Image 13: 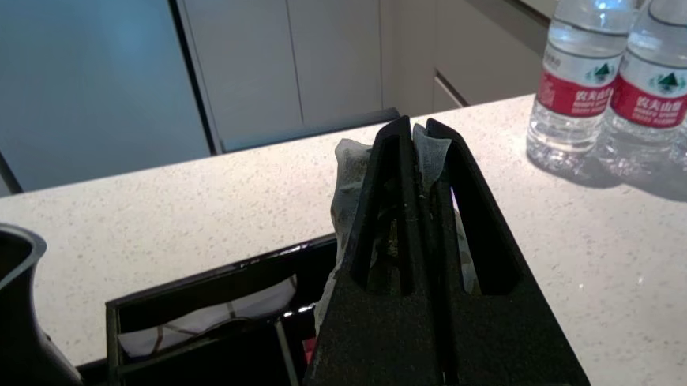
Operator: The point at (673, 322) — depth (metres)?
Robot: Around 0.349 metres.
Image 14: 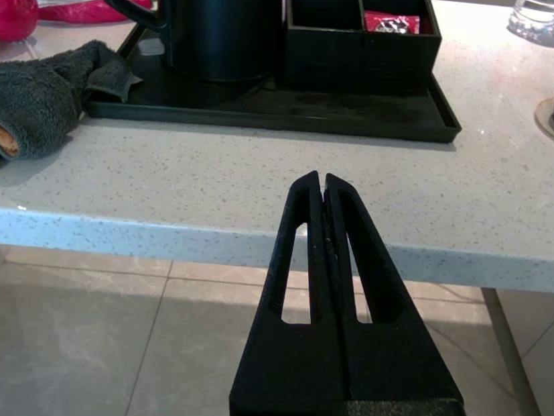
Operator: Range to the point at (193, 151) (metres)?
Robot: Approximately 0.380 metres.
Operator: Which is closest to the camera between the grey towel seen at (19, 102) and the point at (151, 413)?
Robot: Closer: the grey towel seen at (19, 102)
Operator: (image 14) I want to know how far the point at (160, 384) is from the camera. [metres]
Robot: Somewhere near 1.133 metres.
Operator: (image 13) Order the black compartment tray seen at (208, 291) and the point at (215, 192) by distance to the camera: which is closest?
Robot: Pretty sure it's the black compartment tray seen at (208, 291).
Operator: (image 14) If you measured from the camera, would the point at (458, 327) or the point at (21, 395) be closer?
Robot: The point at (21, 395) sits closer.
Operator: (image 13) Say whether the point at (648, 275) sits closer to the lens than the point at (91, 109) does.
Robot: Yes
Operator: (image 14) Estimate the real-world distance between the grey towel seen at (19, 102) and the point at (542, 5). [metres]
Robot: Just about 0.683 metres.
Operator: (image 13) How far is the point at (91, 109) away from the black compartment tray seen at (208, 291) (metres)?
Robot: That's roughly 1.370 metres.
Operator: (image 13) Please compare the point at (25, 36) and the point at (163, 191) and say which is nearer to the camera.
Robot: I'd say the point at (163, 191).
